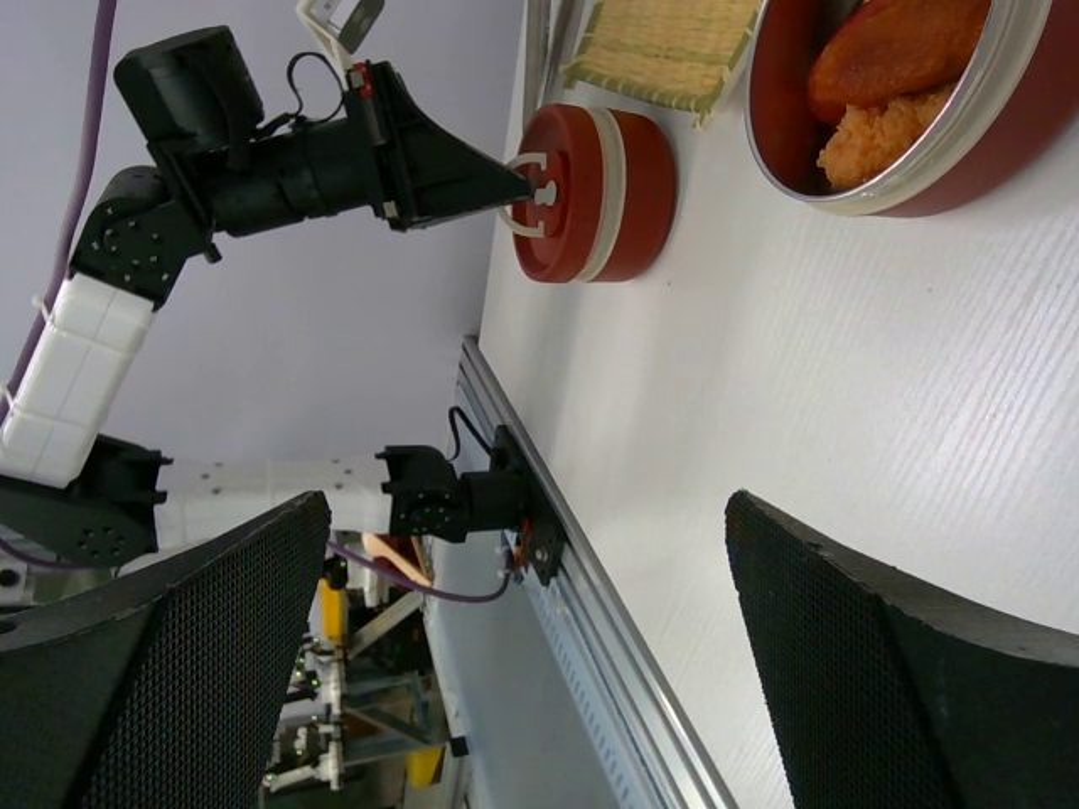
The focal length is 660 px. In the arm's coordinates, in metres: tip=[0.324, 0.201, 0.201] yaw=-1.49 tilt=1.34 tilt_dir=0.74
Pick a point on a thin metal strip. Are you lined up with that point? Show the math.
Thin metal strip: pixel (653, 720)
Where the gripper would land if lowered straight down: (1047, 474)
Offset right in the picture ~ -0.264 m
Offset up in the picture ~ -0.200 m
Picture right, in the arm's axes = (cos(yaw), sin(yaw)) = (cos(-1.49), sin(-1.49)) = (0.081, -0.997)
Picture up, in the arm's axes = (-sin(yaw), cos(yaw)) = (0.997, 0.081)
Move = offset right * picture right + offset up * picture up = -0.264 * (0.081, -0.997) + (-0.200) * (0.997, 0.081) = (-0.221, 0.247) m
Goal = tip + move = (0.324, 0.201) + (-0.221, 0.247) = (0.103, 0.448) m
Length of the move = sqrt((-0.221)**2 + 0.247**2) = 0.331 m
Lined up (within 0.02 m)? 0.331 >= 0.02, so no
